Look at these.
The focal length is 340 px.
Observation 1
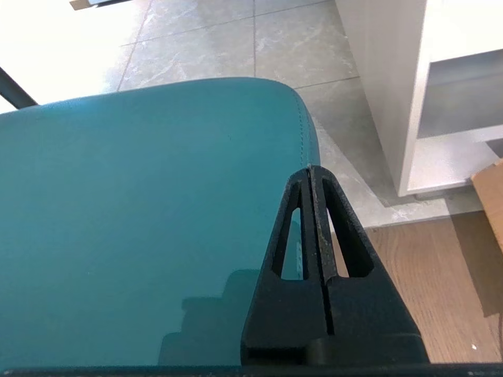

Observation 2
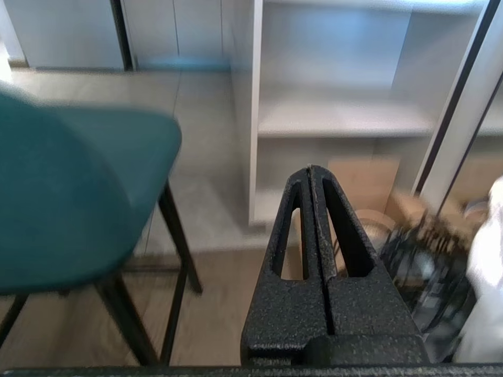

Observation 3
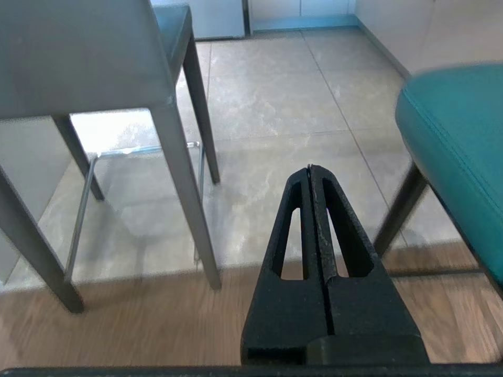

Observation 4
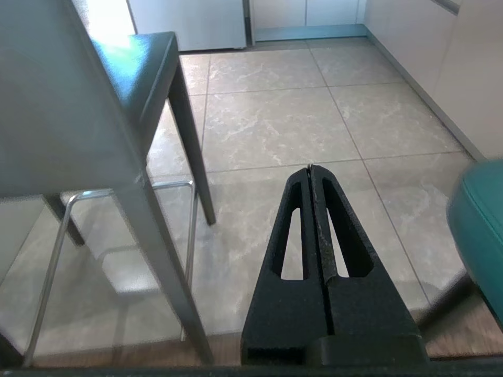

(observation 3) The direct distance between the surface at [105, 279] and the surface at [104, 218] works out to 0.24 m.
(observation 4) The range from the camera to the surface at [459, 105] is 1.17 m.
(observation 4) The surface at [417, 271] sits 0.88 m from the camera.
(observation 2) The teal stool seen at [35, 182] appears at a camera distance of 0.31 m.
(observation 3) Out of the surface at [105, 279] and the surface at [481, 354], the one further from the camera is the surface at [105, 279].
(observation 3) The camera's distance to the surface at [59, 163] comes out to 1.28 m.
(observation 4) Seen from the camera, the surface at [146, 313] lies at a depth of 0.86 m.
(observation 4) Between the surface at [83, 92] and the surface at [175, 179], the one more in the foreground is the surface at [83, 92].
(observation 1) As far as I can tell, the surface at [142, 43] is 1.70 m from the camera.
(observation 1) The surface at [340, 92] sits 1.13 m from the camera.
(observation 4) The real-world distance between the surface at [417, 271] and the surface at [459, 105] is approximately 0.68 m.
